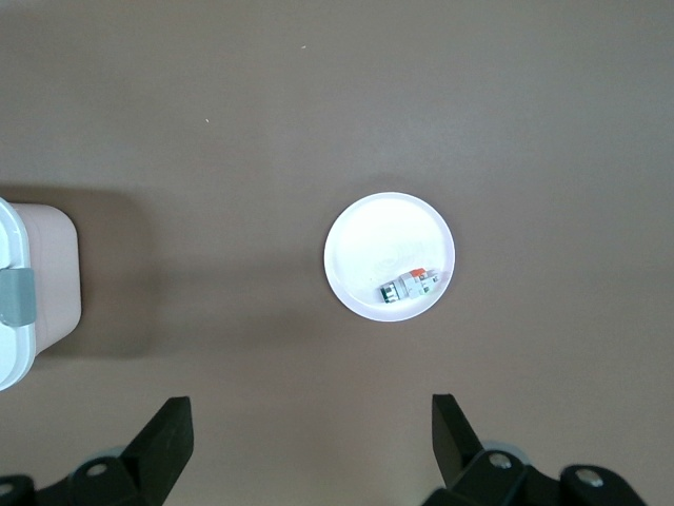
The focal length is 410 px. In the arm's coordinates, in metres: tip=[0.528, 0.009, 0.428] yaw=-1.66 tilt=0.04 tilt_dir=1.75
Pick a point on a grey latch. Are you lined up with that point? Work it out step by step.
Grey latch: pixel (17, 281)
Spot straight below the gripper: (340, 258)
Error right in the picture ≈ -0.351 m
Error up in the picture ≈ -0.001 m
Picture right, in the arm's axes = (cos(yaw), sin(yaw)) = (cos(-1.66), sin(-1.66)) = (-0.089, -0.996)
Picture up, in the arm's axes = (-sin(yaw), cos(yaw)) = (0.996, -0.089)
Move = error right × picture right + error up × picture up = -0.351 × (-0.089, -0.996) + (-0.001) × (0.996, -0.089) = (0.030, 0.350) m
New position = tip + move = (0.528, 0.009) + (0.030, 0.350) = (0.558, 0.359) m
Distance to move = √(0.030² + 0.350²) = 0.351 m
Lined up (within 0.02 m)? 0.351 ≥ 0.02, so no
